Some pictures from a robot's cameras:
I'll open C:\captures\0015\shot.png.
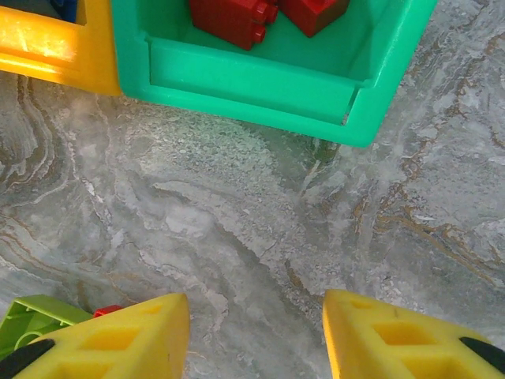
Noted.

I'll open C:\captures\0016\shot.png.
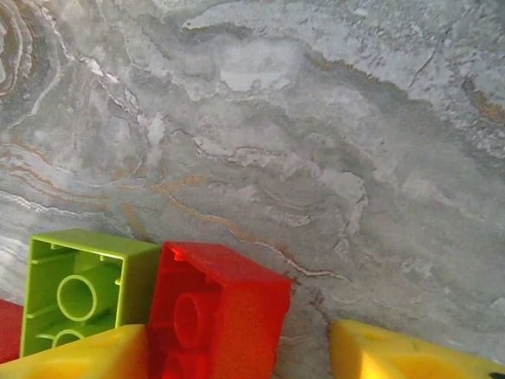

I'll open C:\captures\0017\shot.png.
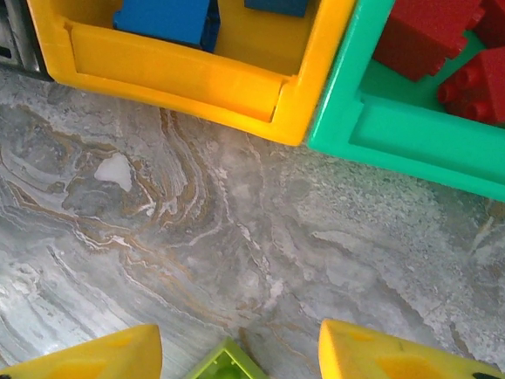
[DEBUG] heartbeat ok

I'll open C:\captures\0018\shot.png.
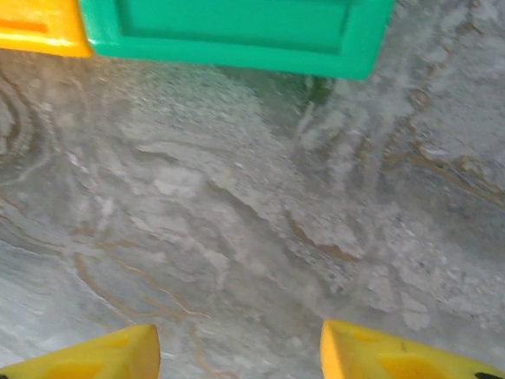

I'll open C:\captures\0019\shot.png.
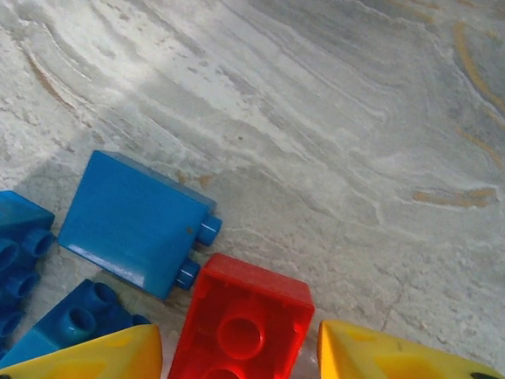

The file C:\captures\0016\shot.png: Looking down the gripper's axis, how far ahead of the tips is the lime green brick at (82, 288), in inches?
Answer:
0.4 in
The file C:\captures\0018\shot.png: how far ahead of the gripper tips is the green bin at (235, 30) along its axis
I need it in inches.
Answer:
3.4 in
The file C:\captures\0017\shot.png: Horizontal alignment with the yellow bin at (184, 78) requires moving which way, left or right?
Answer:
left
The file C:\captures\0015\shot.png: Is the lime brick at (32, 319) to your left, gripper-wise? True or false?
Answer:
true
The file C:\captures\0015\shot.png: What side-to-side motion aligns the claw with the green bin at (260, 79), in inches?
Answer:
0.1 in right
